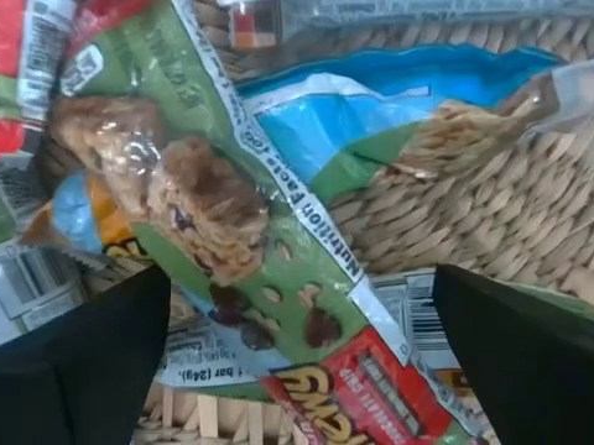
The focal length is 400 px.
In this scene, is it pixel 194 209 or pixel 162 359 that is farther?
pixel 162 359

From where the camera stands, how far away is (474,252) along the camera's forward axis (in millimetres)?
121

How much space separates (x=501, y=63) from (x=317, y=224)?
5.2 centimetres

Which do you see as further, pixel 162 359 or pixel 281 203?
pixel 162 359

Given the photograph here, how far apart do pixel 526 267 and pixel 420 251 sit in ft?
0.10

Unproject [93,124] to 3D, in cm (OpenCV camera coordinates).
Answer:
(-4.1, -2.0, 7.6)

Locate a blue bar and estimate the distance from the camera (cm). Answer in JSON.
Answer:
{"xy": [359, 124], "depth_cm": 8.3}

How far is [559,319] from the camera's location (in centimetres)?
7.7

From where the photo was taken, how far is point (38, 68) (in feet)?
0.24

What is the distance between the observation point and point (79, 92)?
7.8cm

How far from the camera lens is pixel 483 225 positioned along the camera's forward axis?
0.12 m

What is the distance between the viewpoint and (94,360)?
0.235 feet

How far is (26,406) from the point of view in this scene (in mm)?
54

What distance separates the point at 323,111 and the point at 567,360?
0.203 ft

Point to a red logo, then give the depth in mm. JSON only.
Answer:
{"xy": [374, 391], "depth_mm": 87}

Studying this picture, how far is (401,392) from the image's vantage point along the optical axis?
0.09 metres

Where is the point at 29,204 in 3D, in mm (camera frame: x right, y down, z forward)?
(-66, -4, 91)

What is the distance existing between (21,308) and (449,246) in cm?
11.8
